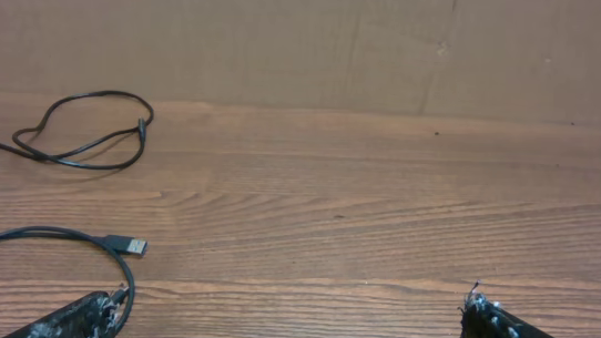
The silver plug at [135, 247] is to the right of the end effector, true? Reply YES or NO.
NO.
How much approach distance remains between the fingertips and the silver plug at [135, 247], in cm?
19.1
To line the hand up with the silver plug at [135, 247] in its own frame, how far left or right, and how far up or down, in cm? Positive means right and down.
-14.0, 11.6
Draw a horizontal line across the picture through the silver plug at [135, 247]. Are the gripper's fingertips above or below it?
Below.
